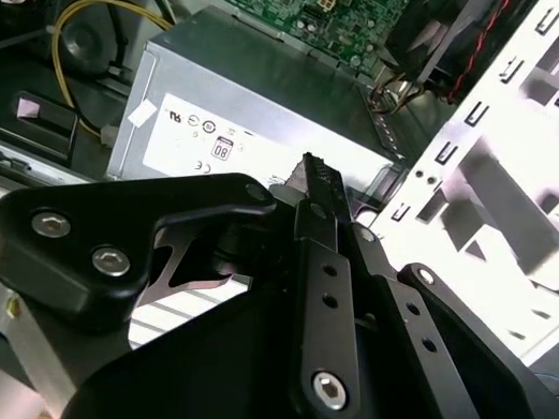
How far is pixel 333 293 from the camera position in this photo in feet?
0.289

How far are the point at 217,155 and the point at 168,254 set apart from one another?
5.03 inches

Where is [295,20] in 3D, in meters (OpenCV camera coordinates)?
(0.012, -0.140, 0.314)

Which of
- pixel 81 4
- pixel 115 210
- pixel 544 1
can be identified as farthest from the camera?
pixel 81 4

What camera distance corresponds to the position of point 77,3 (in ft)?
0.924

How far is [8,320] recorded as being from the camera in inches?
3.08

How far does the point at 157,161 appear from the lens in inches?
8.80

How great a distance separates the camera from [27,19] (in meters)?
0.299

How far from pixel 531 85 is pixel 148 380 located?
0.377 metres

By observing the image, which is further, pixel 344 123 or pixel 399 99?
pixel 399 99

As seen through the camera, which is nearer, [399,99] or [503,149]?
[399,99]

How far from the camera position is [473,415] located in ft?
0.234

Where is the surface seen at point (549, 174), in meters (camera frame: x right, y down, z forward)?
(0.244, -0.032, 0.378)

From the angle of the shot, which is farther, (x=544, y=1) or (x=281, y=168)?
(x=281, y=168)

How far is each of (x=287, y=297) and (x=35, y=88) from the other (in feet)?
0.941

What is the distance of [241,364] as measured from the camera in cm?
7.2

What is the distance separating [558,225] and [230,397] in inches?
17.33

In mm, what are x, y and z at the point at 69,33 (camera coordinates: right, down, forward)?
(-166, -139, 335)

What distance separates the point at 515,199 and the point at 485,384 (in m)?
0.267

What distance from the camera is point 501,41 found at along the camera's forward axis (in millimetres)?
178

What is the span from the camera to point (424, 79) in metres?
0.193

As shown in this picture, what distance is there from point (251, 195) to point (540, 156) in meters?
0.350

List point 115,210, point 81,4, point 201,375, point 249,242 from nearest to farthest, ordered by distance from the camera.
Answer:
point 201,375 → point 115,210 → point 249,242 → point 81,4
